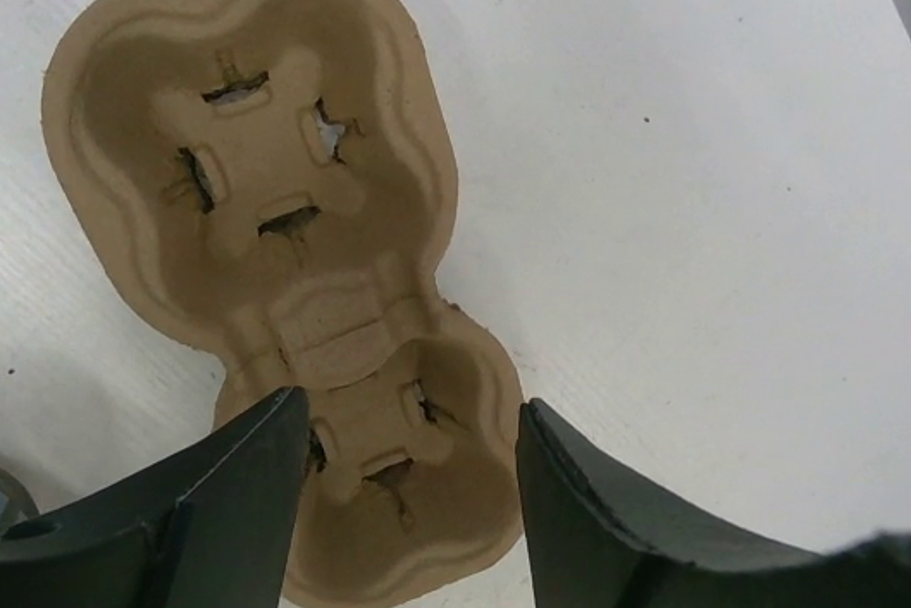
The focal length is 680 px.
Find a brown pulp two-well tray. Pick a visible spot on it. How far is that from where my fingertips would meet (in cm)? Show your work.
Where the fingertips would meet: at (409, 402), depth ≈ 14.9 cm
Brown pulp two-well tray: at (250, 145), depth ≈ 22.4 cm
Forward = object depth − fingertip depth = 22.4 − 14.9 = 7.5 cm
Right of the fingertips ≈ -5.5 cm
Down from the fingertips ≈ -7.7 cm
Straight-line distance = √(forward² + right² + down²) = √(7.5² + (-5.5)² + (-7.7)²) = 12.1 cm
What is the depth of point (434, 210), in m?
0.21
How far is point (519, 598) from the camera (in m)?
0.34
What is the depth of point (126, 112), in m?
0.20
